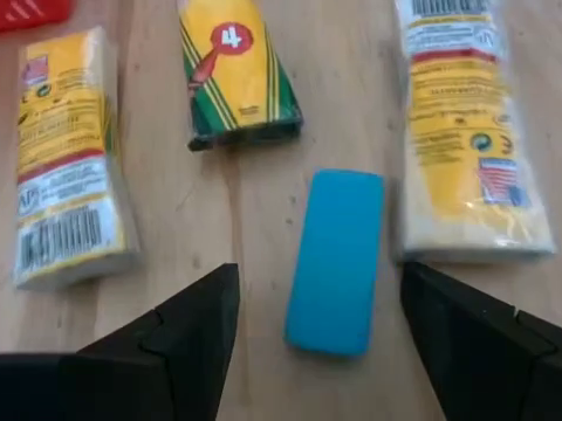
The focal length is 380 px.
Operator: Suppose the light-blue eraser seen at (327, 326) was accidentally set down in the packet seen at (77, 244)'s spot. To return it, should it go right or left in this view?
Robot: right
Operator: Suppose the light-blue eraser seen at (327, 326) is centered in the frame; which way should the camera turn to center the packet seen at (77, 244) instead, right or left?
Robot: left
